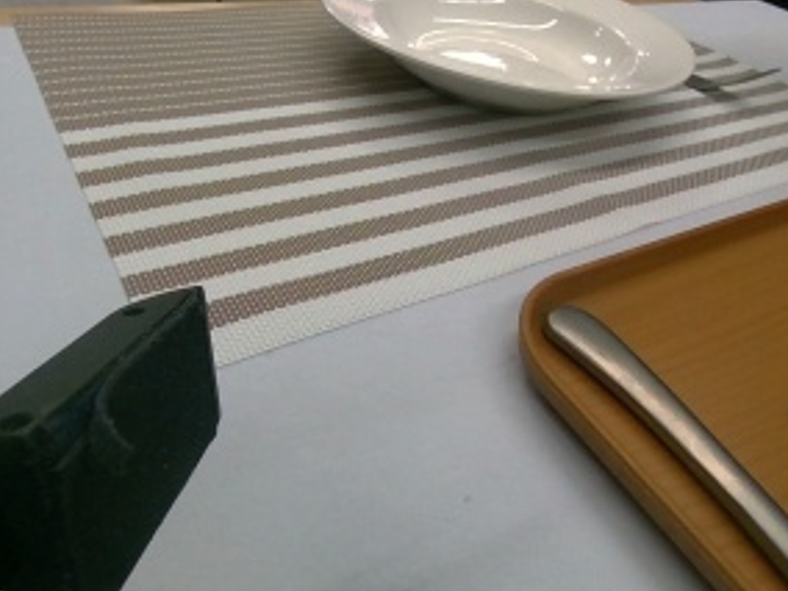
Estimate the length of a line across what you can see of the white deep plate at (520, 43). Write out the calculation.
Actual size ≈ 19.2 cm
Edge pixels: (324, 2), (686, 75)
Size in pixels = √((686 − 324)² + (75 − 2)²) = 369 px
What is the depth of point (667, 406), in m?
0.170
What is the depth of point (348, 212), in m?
0.234
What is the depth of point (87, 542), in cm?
6.2
